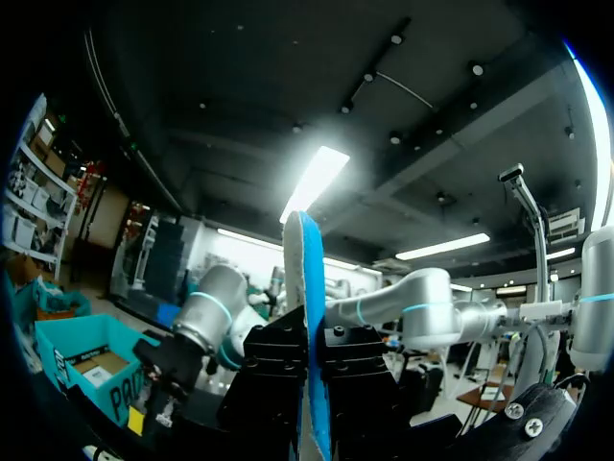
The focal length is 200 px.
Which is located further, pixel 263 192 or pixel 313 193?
pixel 263 192

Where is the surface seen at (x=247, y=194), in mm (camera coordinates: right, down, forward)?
(-1778, -1138, 5003)

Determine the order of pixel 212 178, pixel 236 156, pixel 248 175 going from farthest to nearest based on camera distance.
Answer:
pixel 212 178 → pixel 248 175 → pixel 236 156

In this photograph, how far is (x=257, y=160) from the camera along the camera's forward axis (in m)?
3.56

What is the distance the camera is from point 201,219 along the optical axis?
5835mm

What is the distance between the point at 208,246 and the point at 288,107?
17.492ft

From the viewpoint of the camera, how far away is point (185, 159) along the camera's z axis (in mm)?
3753

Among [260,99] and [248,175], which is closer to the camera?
[260,99]

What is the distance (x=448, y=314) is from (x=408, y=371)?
6.341ft

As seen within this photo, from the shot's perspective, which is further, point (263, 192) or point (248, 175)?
point (263, 192)

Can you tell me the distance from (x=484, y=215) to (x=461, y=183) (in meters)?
1.50

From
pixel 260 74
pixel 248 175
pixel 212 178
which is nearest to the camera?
pixel 260 74

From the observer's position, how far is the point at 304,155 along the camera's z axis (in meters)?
2.95

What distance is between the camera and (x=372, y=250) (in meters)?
6.71

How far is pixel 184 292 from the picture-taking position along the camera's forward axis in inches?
65.21

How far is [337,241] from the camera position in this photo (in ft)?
21.24

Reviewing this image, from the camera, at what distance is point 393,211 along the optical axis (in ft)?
13.72

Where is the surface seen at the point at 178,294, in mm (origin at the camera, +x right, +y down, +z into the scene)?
(-1285, 526, 1530)

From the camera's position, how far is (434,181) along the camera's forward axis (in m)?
3.11

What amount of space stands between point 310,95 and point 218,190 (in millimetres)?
4007

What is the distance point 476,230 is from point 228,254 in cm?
743.9

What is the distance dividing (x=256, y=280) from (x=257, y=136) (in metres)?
4.68

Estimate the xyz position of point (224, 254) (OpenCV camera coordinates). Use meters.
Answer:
(-3.017, 0.552, 6.150)
